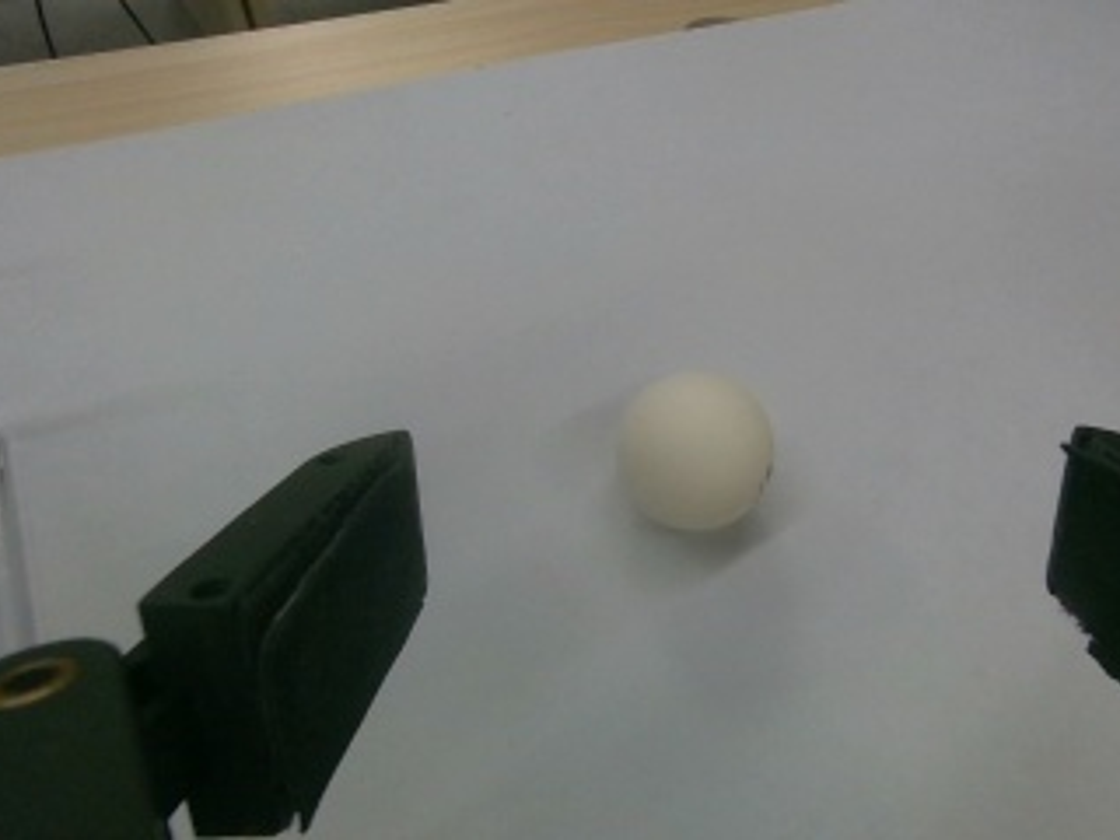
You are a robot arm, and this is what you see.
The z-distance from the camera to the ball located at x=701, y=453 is 7.0 in.
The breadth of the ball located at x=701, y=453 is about 1.4 in.
